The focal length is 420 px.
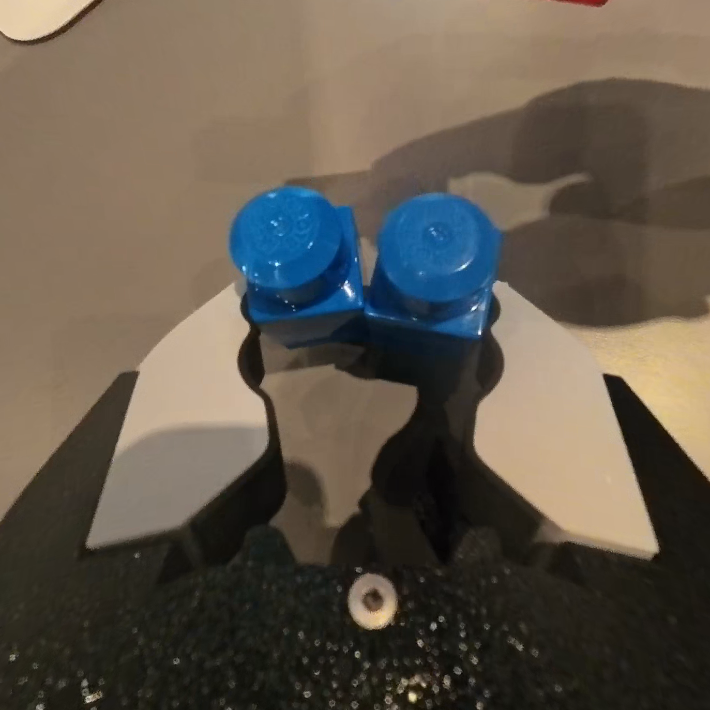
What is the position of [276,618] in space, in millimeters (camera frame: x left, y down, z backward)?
(9, 30, -52)

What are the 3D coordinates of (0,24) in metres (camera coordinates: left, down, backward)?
(0.213, -0.200, -0.238)

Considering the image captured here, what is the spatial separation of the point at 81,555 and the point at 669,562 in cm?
8.1

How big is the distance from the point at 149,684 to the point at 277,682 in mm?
13

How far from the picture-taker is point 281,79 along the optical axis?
194 mm

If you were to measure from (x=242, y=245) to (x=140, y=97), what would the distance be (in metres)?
0.18

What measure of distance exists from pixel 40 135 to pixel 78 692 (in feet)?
0.87

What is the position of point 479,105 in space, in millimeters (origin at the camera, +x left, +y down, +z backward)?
(-55, -110, -170)

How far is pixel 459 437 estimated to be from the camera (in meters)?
0.14

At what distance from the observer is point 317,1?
201 mm

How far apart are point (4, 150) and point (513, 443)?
0.29 meters

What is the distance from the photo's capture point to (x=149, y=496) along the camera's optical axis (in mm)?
69

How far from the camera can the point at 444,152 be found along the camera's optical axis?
168 millimetres

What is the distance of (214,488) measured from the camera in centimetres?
7.0

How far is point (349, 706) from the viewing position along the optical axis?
0.151 feet

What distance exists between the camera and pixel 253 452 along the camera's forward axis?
0.07 m

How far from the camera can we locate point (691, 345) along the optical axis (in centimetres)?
13.6
